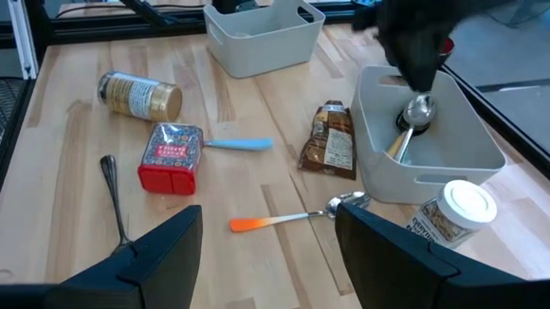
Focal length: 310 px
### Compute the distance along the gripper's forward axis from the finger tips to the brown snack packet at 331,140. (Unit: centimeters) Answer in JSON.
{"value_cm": 33.5}

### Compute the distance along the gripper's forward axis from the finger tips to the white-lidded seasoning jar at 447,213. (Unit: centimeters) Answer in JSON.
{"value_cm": 14.5}

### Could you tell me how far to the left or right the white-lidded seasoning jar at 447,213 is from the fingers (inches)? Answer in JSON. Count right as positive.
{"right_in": 6.6}

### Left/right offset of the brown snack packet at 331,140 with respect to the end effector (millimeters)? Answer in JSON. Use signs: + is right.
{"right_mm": 110}

